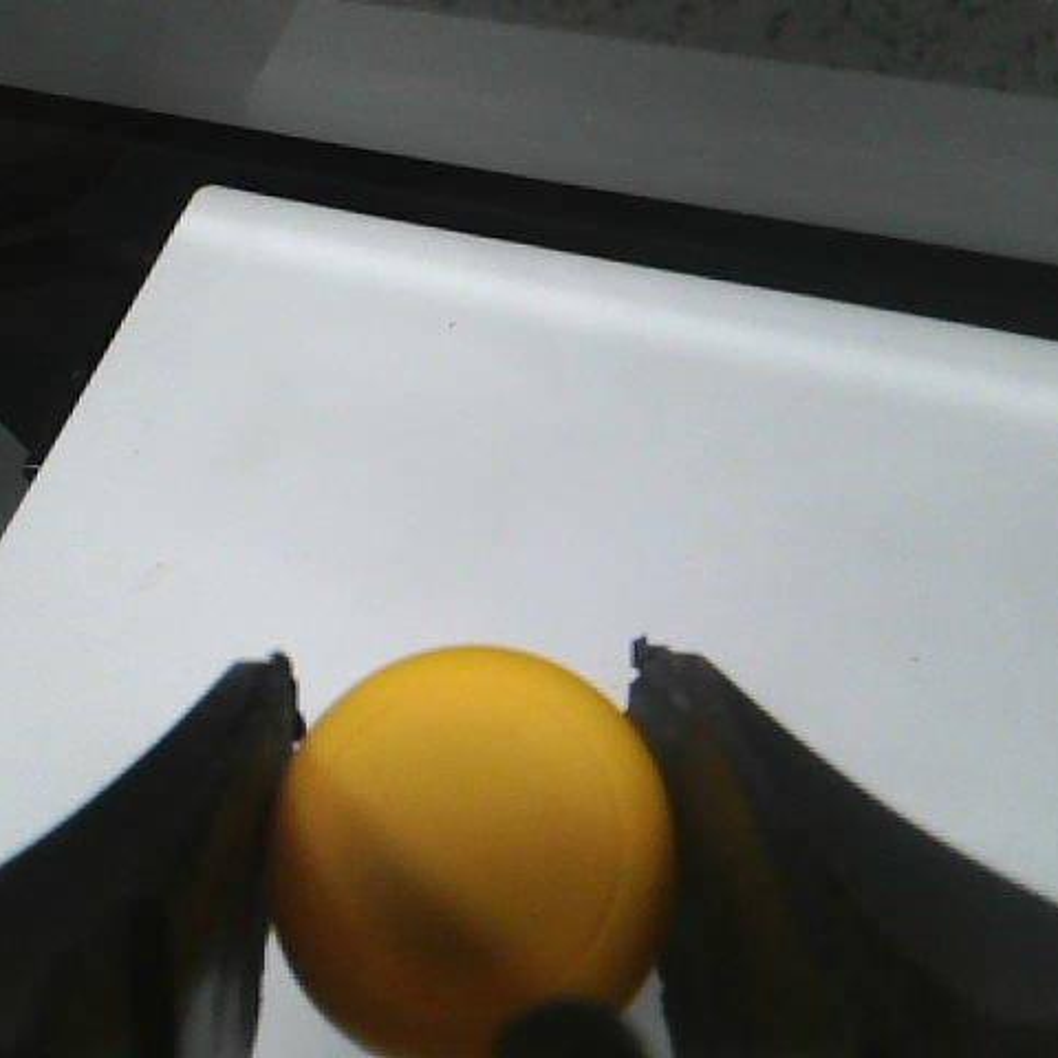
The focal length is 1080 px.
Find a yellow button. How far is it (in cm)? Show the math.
Location: (472, 854)
Edge pixels: (276, 911), (661, 783)
Apparent size = √((661 - 276)² + (911 - 783)²) = 406 px
Physical size ≈ 3.8 cm
Depth = focal length × physical size / apparent size = 1080 × 3.8 / 406 = 10.1 cm
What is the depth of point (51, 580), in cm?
20.2
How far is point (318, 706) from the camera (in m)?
0.185
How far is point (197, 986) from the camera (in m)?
0.084
